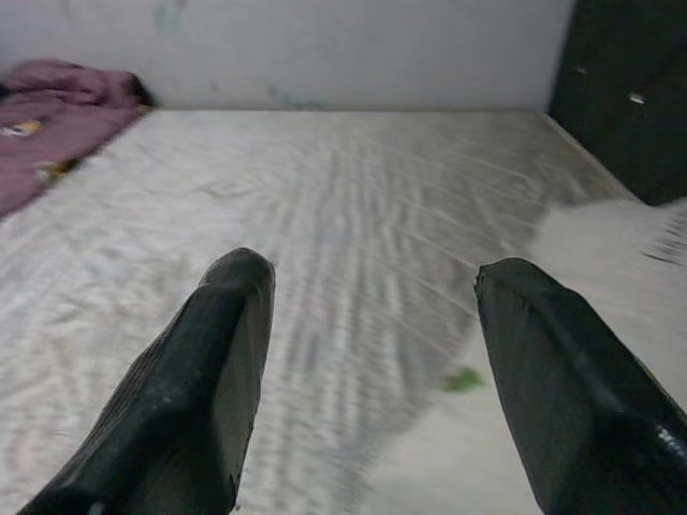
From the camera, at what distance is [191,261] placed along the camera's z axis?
2.441ft

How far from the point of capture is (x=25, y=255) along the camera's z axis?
771 millimetres

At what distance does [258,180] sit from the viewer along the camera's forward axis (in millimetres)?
969

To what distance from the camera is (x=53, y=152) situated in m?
1.056

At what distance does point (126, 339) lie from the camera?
60.1 centimetres

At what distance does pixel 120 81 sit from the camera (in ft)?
4.176

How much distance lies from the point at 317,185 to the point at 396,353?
0.486 metres

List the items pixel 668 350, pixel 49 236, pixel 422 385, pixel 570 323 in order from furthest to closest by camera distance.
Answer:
pixel 49 236 → pixel 422 385 → pixel 668 350 → pixel 570 323

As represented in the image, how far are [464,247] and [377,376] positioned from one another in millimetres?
324

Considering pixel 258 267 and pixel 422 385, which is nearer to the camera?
pixel 258 267

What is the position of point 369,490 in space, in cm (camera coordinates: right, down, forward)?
(2.4, 21.1, 39.3)

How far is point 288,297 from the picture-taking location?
66.2 centimetres

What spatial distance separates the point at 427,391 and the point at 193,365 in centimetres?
50.6

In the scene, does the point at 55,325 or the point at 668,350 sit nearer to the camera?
the point at 668,350

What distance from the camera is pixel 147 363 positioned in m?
0.063

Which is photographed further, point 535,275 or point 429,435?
point 429,435

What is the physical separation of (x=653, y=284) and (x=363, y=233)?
0.462 m

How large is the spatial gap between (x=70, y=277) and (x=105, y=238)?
111 mm

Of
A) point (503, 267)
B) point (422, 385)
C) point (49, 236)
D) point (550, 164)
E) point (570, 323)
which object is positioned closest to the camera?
point (570, 323)

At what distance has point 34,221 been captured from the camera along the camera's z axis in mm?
863

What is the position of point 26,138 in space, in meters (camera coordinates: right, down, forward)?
(-0.819, -0.301, 1.132)

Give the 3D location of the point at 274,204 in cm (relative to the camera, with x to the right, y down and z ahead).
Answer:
(-14.0, -10.3, 88.6)

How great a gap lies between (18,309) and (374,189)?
65.4 centimetres
